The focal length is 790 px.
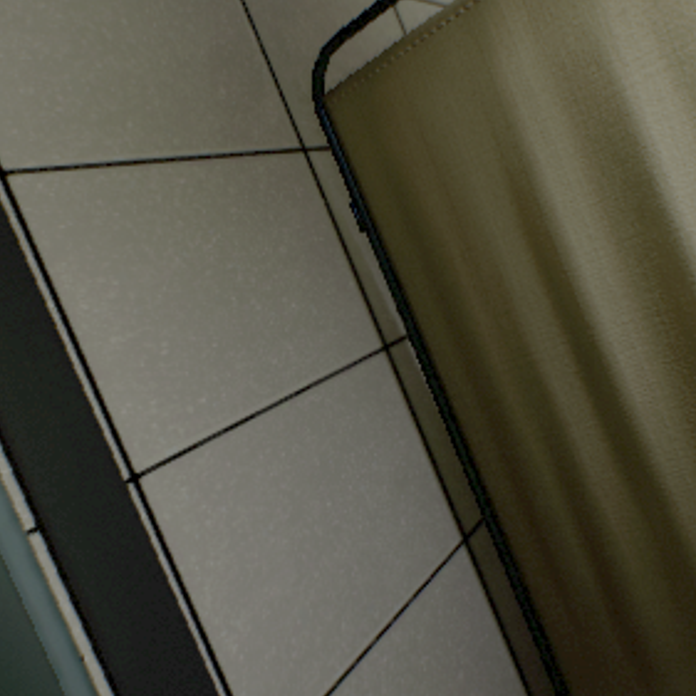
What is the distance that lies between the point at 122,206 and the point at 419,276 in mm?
670

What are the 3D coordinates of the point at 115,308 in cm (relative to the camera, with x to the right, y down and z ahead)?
(-37, -6, 125)

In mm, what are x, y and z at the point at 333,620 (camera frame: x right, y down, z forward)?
(-29, 497, 1417)

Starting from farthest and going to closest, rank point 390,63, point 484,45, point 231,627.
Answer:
point 390,63 > point 484,45 > point 231,627

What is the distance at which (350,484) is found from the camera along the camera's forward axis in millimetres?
1583

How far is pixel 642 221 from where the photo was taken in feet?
4.65

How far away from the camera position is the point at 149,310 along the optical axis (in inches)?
51.4

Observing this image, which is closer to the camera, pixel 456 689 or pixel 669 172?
pixel 669 172

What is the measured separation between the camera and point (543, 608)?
1.77m

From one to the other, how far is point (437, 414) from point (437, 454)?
4.2 inches

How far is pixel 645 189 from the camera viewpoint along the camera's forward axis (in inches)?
54.8

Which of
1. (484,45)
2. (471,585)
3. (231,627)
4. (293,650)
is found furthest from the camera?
(471,585)

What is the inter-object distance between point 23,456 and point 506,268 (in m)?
0.98

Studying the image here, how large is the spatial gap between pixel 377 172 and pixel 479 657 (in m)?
1.09

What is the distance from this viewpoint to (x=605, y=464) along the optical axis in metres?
1.58

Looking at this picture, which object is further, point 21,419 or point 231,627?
point 231,627

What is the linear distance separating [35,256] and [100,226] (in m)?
0.14

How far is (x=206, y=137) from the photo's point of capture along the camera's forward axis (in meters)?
1.57

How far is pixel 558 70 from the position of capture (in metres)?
1.43

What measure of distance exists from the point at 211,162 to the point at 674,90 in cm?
83

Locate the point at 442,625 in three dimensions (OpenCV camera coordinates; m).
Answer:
(0.20, 0.60, 1.68)

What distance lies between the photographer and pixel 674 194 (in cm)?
136

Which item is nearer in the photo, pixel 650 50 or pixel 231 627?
pixel 231 627
